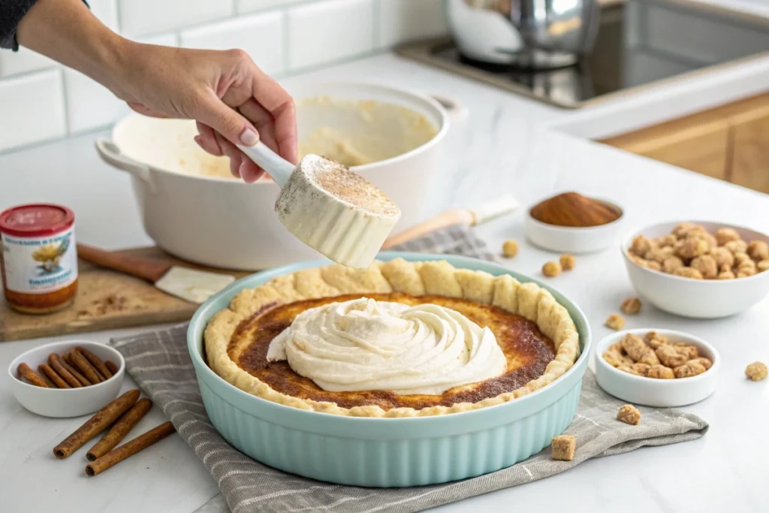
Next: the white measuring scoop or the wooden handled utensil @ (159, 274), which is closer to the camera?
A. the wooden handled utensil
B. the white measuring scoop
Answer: B
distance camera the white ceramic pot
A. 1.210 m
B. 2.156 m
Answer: A
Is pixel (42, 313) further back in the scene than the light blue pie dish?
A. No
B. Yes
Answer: B
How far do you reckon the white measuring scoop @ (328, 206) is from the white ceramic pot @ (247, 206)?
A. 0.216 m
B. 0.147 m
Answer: A
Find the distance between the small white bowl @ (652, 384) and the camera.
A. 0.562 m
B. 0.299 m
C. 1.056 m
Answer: C
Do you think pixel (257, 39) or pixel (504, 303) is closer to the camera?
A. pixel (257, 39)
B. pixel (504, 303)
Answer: B
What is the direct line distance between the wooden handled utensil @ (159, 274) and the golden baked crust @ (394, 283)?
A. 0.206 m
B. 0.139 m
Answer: A
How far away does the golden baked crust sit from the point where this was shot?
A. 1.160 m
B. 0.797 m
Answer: A
